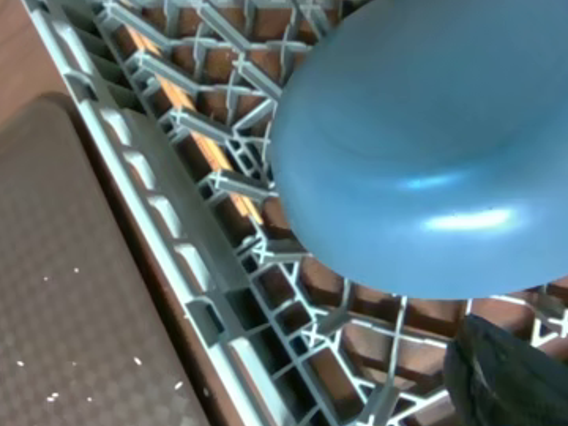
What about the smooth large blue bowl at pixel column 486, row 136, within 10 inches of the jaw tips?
Yes.
